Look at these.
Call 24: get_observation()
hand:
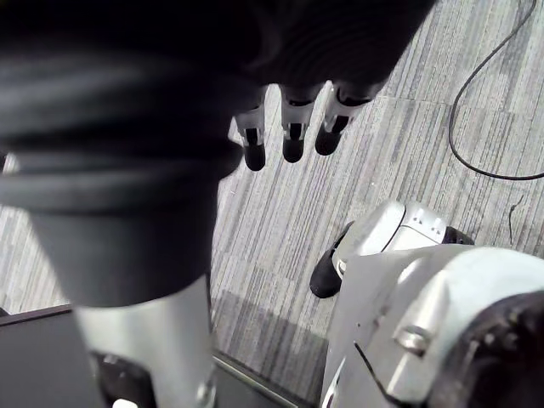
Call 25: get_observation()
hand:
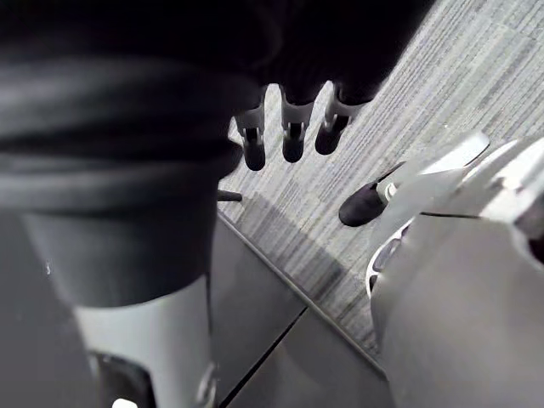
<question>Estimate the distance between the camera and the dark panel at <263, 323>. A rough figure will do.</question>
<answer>12 in.</answer>
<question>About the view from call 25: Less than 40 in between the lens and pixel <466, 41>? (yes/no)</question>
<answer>Yes.</answer>
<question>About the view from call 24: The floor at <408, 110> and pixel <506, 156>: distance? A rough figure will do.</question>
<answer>8 in.</answer>
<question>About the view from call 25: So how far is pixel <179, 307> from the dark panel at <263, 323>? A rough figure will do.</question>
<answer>11 in.</answer>
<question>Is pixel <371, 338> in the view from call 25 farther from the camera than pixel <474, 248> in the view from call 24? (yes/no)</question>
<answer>Yes.</answer>
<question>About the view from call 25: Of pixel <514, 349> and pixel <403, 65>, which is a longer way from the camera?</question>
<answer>Pixel <403, 65>.</answer>
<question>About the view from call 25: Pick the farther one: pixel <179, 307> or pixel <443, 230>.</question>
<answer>Pixel <443, 230>.</answer>
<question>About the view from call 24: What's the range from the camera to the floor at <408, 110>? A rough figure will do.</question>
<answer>22 in.</answer>
